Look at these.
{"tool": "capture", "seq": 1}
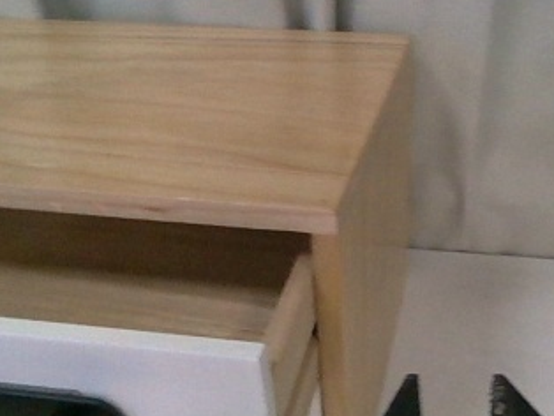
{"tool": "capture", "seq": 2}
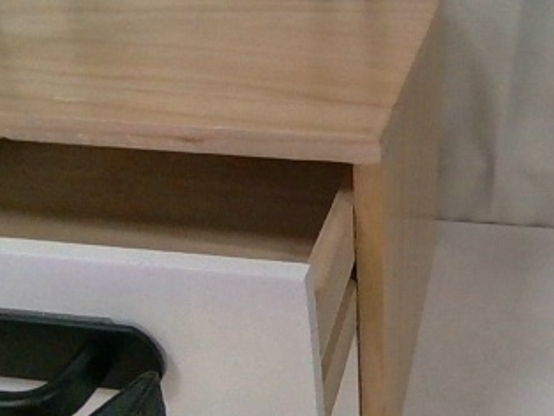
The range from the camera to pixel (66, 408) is 23.3 cm.
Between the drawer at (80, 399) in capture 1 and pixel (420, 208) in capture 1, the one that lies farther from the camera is pixel (420, 208) in capture 1.
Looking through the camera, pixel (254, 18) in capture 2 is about 44.7 cm away.
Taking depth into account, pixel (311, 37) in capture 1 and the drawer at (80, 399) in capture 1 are 33.0 cm apart.
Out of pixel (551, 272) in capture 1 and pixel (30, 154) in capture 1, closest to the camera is pixel (30, 154) in capture 1.
